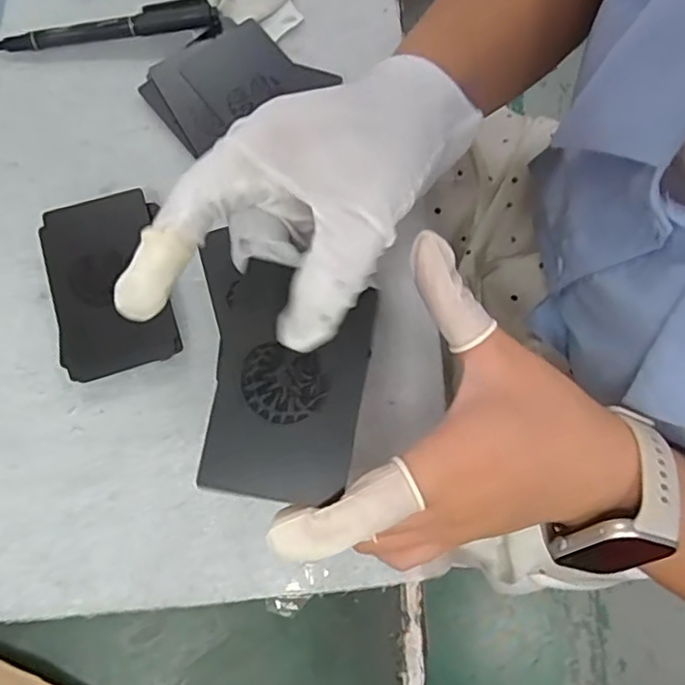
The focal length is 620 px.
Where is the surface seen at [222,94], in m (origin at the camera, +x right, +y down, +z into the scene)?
(-0.068, -0.141, 0.351)

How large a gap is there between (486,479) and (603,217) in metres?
0.147

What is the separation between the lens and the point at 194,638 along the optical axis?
0.295m

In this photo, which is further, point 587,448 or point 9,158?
point 9,158

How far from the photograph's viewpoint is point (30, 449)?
1.016 feet

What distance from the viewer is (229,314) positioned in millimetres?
315

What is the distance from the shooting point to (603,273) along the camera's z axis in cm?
29.5

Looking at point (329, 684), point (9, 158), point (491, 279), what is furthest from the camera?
point (491, 279)

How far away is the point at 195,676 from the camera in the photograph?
292 millimetres

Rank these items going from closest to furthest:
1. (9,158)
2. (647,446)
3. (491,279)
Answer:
(647,446) < (9,158) < (491,279)

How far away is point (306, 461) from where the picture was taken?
225 millimetres

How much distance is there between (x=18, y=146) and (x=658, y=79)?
322mm

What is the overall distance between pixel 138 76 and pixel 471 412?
274mm

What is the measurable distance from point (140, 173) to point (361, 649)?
0.899 ft

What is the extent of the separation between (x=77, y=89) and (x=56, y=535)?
0.246 m

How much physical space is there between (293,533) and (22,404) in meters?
0.177

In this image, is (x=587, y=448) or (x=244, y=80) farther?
(x=244, y=80)

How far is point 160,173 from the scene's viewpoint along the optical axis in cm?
34.5

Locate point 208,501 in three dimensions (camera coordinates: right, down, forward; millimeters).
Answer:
(-66, 78, 305)

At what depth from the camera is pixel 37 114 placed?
13.84 inches

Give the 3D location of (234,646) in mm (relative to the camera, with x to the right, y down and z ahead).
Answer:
(-51, 144, 293)

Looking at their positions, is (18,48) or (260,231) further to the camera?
(18,48)

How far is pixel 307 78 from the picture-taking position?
1.169 ft
